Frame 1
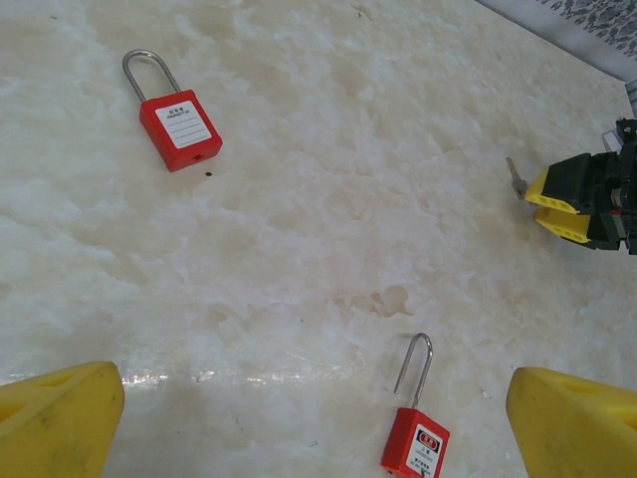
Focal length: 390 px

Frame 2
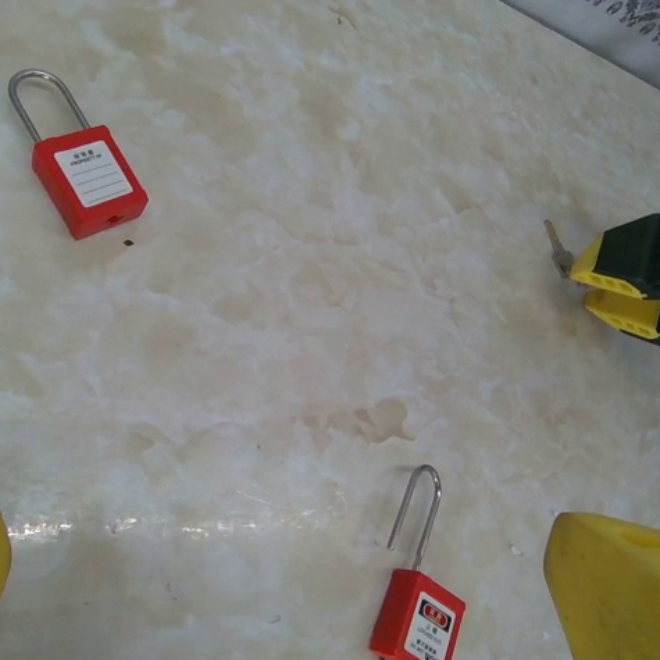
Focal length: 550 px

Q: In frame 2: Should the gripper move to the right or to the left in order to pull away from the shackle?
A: right
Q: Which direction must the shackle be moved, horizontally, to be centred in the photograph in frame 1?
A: right
